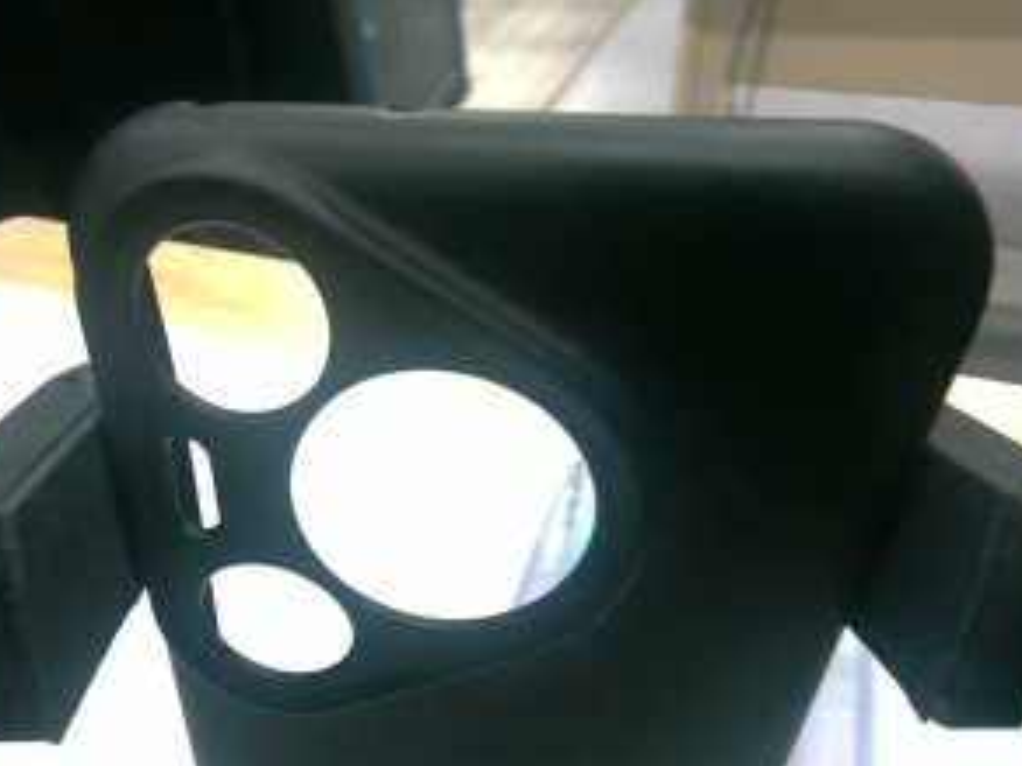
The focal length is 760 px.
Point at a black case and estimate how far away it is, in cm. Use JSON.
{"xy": [526, 225], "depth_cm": 6.9}
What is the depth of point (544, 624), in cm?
8.5
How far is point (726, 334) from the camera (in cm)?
7.0
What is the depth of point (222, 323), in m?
0.509
